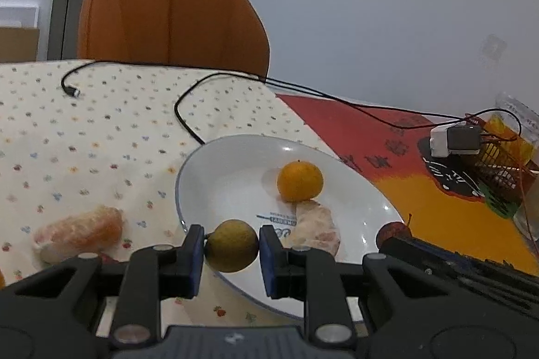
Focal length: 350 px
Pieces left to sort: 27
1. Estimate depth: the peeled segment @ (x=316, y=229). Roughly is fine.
The depth at the peeled segment @ (x=316, y=229) is 276 millimetres.
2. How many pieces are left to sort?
27 pieces
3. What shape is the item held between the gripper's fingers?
It is round, like a ball.
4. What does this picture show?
A black gripper holds a round fruit above a table, with a white plate, more food and a black cable behind it.
